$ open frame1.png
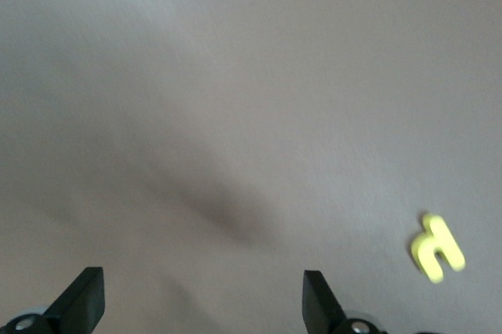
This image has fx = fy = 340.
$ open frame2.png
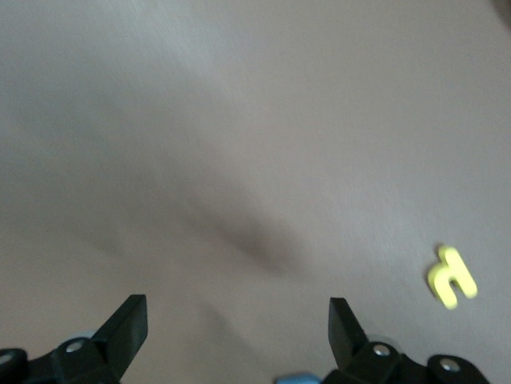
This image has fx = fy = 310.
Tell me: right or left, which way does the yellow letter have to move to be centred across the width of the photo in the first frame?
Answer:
Left
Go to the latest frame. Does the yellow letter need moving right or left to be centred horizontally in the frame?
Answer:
Left
